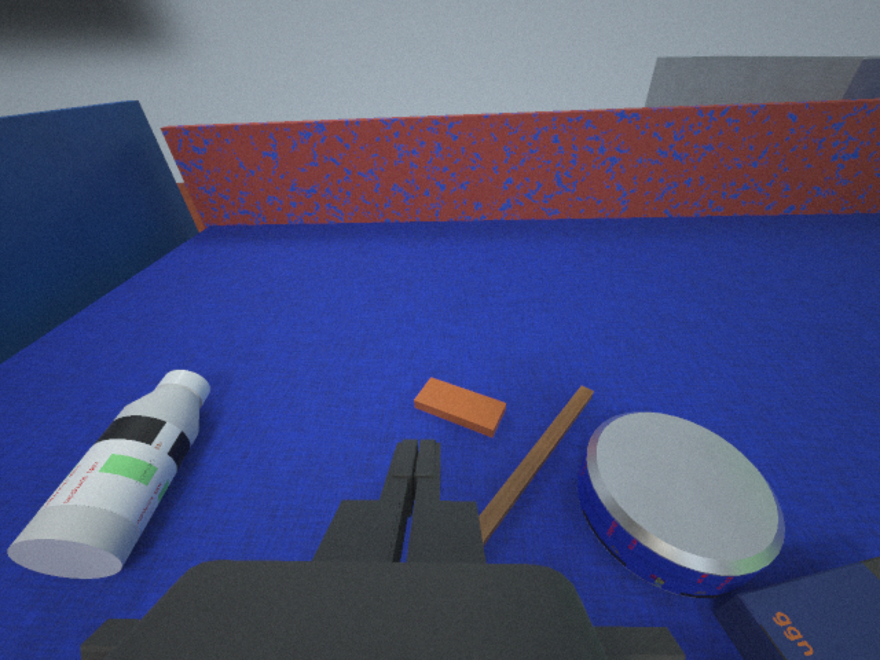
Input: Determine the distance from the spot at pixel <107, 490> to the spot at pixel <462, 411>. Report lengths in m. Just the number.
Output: 0.194
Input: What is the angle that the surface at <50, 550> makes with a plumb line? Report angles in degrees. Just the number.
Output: 0
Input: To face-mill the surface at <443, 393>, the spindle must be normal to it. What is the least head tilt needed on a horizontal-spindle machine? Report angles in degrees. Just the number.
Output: 90
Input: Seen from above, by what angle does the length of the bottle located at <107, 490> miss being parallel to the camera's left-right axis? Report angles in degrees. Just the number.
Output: 86
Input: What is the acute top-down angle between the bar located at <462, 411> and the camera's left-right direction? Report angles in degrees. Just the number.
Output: 27
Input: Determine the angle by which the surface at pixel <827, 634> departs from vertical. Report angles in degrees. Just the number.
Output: 90
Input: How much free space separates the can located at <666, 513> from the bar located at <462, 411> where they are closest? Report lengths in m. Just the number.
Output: 0.055
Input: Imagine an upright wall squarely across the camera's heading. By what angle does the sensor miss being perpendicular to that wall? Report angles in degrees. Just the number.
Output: 53
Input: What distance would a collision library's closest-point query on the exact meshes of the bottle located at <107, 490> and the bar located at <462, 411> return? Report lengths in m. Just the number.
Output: 0.142
